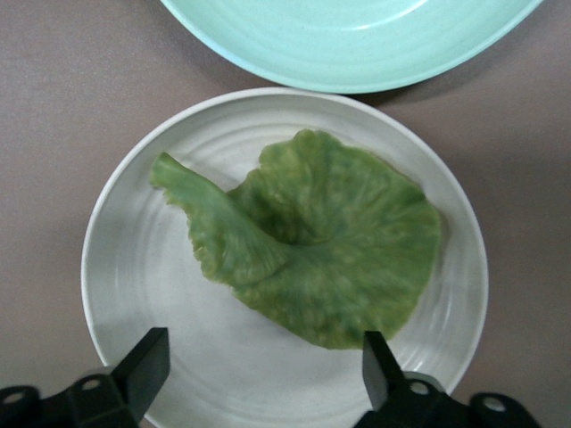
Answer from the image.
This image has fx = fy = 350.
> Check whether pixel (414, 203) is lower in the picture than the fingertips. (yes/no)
no
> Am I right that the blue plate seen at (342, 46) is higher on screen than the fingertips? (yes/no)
yes
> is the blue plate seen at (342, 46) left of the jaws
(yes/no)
no
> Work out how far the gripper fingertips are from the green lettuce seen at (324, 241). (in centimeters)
5.9
